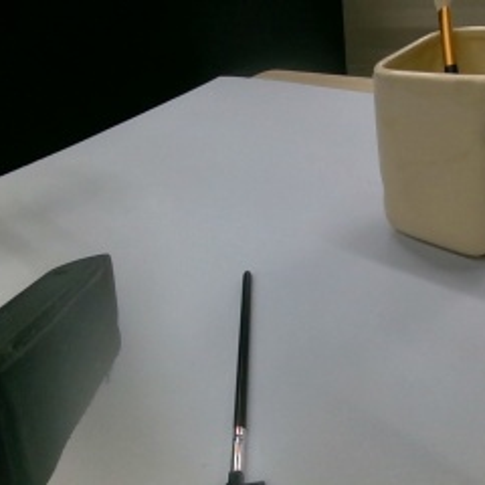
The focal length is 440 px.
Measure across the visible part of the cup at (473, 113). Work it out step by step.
Physical size ≈ 13.6 cm
Edges: (473, 27), (473, 255)
Size in the image = 255 - 27 = 228 px
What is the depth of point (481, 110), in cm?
20.1
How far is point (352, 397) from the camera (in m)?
0.205
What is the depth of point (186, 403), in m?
0.222
